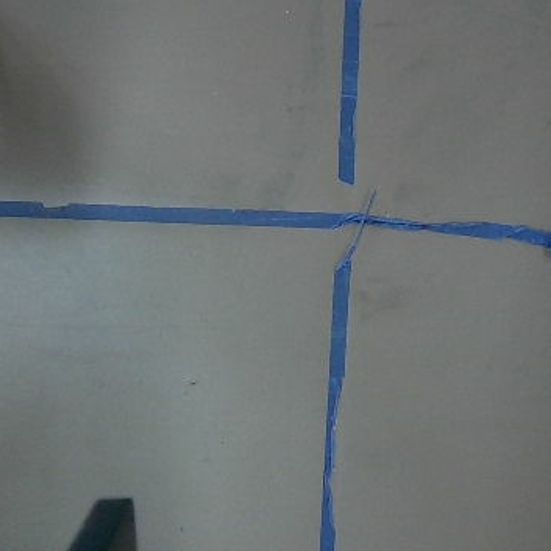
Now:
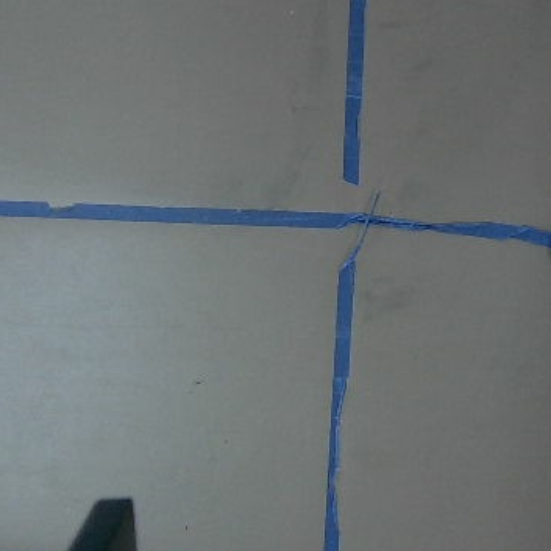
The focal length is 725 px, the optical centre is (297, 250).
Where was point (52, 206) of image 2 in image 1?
[46, 207]
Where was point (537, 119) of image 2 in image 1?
[533, 119]
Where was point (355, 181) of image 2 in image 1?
[350, 181]
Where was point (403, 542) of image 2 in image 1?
[399, 543]
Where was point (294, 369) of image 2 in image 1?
[289, 369]
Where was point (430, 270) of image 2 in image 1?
[425, 270]
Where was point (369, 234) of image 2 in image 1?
[364, 234]
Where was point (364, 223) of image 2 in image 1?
[360, 224]
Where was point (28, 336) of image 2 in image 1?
[23, 337]
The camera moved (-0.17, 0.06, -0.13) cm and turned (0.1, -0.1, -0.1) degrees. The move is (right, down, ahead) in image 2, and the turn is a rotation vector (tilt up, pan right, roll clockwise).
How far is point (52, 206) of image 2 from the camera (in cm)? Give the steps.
Same point in image 1: (46, 207)
Lens distortion: small
Without the rotation = (46, 207) rotated by (-0.1, 0.1, 0.1) degrees = (48, 208)
Parallax in x = 48 − 52 = -4 px, too small to triangulate
Depth ≈ 45.5 cm
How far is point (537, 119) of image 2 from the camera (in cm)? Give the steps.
Same point in image 1: (533, 119)
Lens distortion: small
Without the rotation = (533, 119) rotated by (-0.1, 0.1, 0.1) degrees = (535, 121)
Parallax in x = 535 − 537 = -2 px, too small to triangulate
Depth ≈ 44.0 cm
